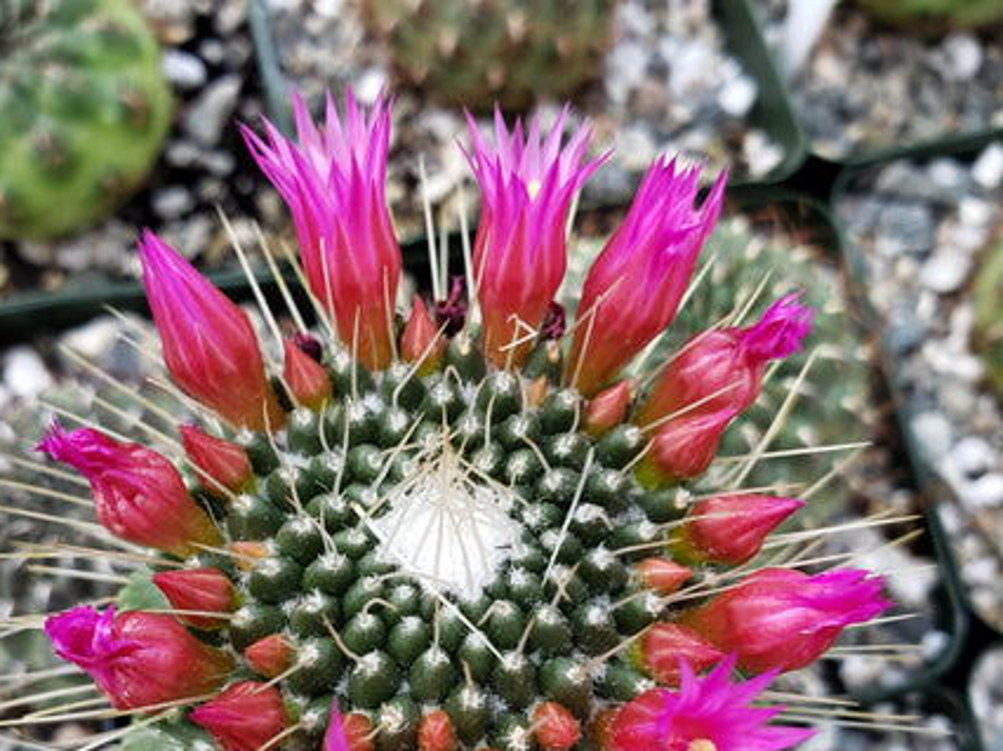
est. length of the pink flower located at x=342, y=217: 3 cm
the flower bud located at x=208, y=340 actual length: 2 cm
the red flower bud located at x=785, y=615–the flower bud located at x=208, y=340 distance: 6 cm
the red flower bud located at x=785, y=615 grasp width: 1 cm
